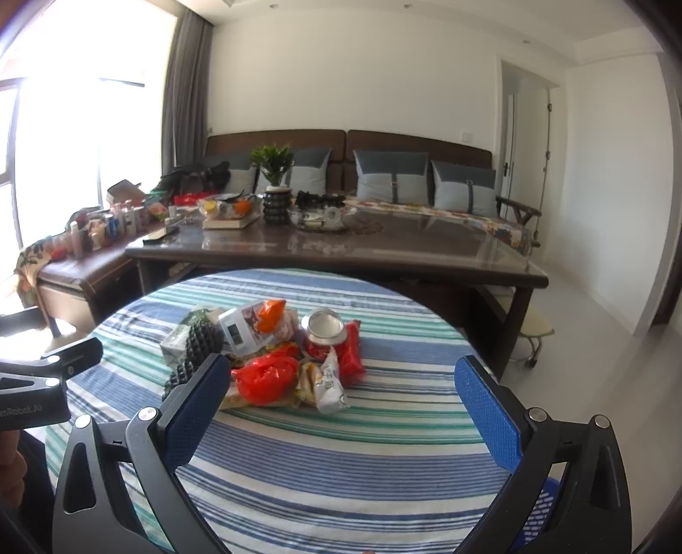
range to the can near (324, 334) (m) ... 0.340
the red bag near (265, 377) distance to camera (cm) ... 23.4
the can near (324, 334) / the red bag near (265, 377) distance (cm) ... 11.9
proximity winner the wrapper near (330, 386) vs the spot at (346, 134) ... wrapper near (330, 386)
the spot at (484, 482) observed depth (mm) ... 178
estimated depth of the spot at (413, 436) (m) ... 0.242
